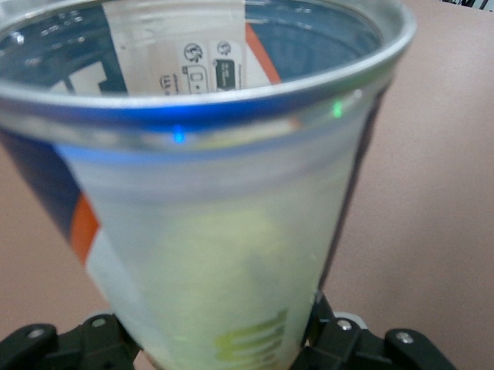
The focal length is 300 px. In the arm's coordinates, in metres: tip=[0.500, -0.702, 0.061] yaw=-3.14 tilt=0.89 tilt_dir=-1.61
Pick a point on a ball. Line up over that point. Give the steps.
Ball: at (231, 261)
Where the gripper would land: (231, 339)
Offset right in the image ≈ 0.002 m
Offset up in the image ≈ -0.031 m, after correcting for the viewing angle (in raw pixels, the point is above the landing spot)
Image right, in the arm's axes = (cos(yaw), sin(yaw)) = (cos(-3.14), sin(-3.14)) = (-1.000, -0.002)
Image up, in the arm's axes = (-sin(yaw), cos(yaw)) = (0.002, -1.000)
Move = offset right × image right + offset up × image up = 0.002 × (-1.000, -0.002) + (-0.031) × (0.002, -1.000) = (-0.002, 0.031) m
Goal = tip + move = (0.500, -0.702) + (-0.002, 0.031) = (0.498, -0.671) m
Distance to move = √((-0.002)² + 0.031²) = 0.031 m
Already lined up (within 0.02 m)? 0.031 ≥ 0.02, so no
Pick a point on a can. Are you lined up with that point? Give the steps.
Can: at (216, 154)
Where the gripper would land: (231, 339)
Offset right in the image ≈ -0.002 m
Offset up in the image ≈ -0.019 m, after correcting for the viewing angle (in raw pixels, the point is above the landing spot)
Image right, in the arm's axes = (cos(yaw), sin(yaw)) = (cos(-3.14), sin(-3.14)) = (-1.000, -0.002)
Image up, in the arm's axes = (-sin(yaw), cos(yaw)) = (0.002, -1.000)
Move = offset right × image right + offset up × image up = -0.002 × (-1.000, -0.002) + (-0.019) × (0.002, -1.000) = (0.002, 0.019) m
Goal = tip + move = (0.500, -0.702) + (0.002, 0.019) = (0.502, -0.683) m
Distance to move = √(0.002² + 0.019²) = 0.019 m
Lined up (within 0.02 m)? 0.019 < 0.02, so yes
